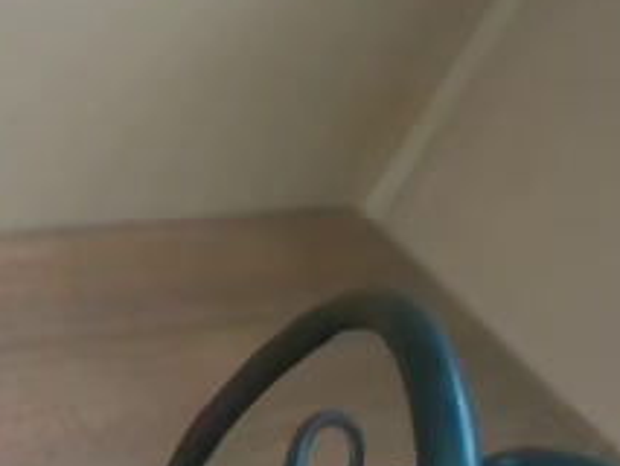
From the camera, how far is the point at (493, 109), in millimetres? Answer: About 991 millimeters.
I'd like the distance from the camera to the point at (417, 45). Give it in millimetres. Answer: About 947 millimeters.
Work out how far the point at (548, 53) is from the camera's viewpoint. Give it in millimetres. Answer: About 946 millimeters.
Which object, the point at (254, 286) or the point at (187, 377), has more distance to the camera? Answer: The point at (254, 286).
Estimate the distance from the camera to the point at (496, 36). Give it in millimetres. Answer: About 981 millimeters.
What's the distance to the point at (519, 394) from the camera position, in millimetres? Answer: About 920 millimeters.
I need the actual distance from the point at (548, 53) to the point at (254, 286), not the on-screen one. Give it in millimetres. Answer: About 384 millimeters.
